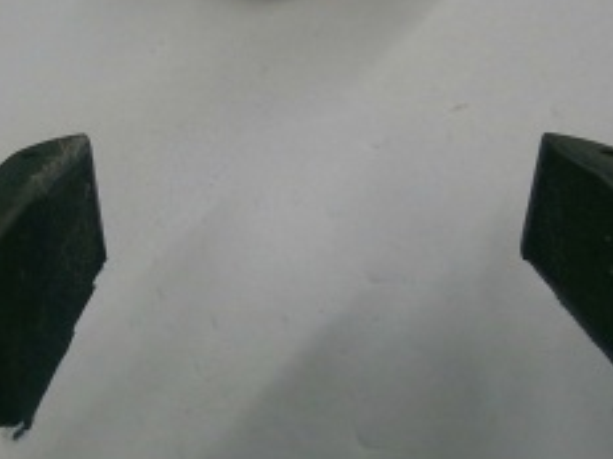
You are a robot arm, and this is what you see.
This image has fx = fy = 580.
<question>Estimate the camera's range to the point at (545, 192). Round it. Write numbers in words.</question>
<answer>Four inches.</answer>
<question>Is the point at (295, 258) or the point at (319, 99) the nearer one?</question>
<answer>The point at (295, 258).</answer>
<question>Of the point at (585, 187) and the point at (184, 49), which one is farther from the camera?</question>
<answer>The point at (184, 49).</answer>
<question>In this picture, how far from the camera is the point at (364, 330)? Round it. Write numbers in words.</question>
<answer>Five inches.</answer>
